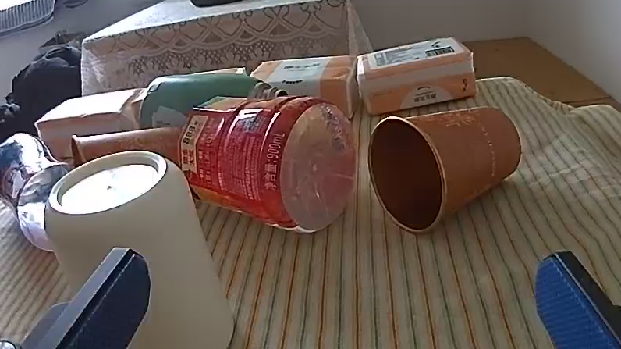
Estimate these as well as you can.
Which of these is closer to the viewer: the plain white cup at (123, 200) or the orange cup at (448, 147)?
plain white cup
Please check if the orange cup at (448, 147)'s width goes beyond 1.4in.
yep
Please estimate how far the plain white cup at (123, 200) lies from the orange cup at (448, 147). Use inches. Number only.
7
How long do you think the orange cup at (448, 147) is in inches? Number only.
4
